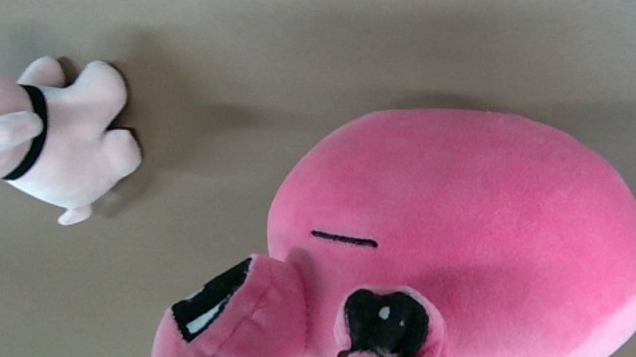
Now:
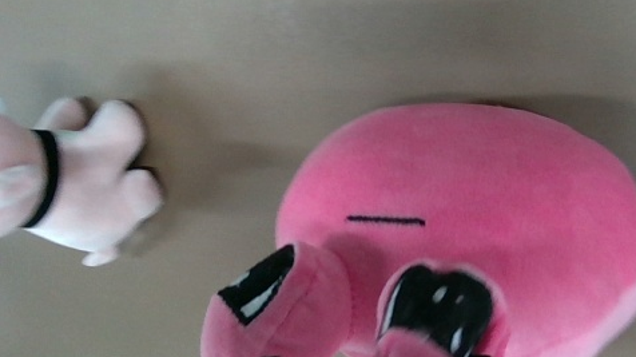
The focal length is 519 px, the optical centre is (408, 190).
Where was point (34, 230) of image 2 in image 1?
[14, 183]
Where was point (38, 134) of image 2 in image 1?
[24, 88]
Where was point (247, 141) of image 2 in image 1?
[231, 103]
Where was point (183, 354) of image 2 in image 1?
[152, 314]
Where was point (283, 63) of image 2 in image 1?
[271, 31]
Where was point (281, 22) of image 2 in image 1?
out of view
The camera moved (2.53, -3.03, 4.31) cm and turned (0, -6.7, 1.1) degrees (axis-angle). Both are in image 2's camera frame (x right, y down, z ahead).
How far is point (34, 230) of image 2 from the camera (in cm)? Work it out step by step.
In image 1: (14, 183)
Lens distortion: small
With the camera's turn undone = (14, 183) rotated by (0, 6.7, -1.1) degrees = (102, 190)
Disparity in x = 102 - 34 = 68 px
Pixels from centre = 102 - 408 = -306 px
Depth = (focal length * move right - pixels from centre * move ahead) / disparity = (519 * 2.53 - (-306) * 4.31) / 68 = (1313.07 - (-1318.86)) / 68 = 2631.93 / 68 = 38.7 cm
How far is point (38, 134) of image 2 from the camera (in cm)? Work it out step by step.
In image 1: (24, 88)
Lens distortion: small
With the camera's turn undone = (24, 88) rotated by (0, 6.7, -1.1) degrees = (109, 102)
Disparity in x = 109 - 38 = 71 px
Pixels from centre = 109 - 408 = -299 px
Depth = (focal length * move right - pixels from centre * move ahead) / disparity = (519 * 2.53 - (-299) * 4.31) / 71 = (1313.07 - (-1288.69)) / 71 = 2601.76 / 71 = 36.6 cm
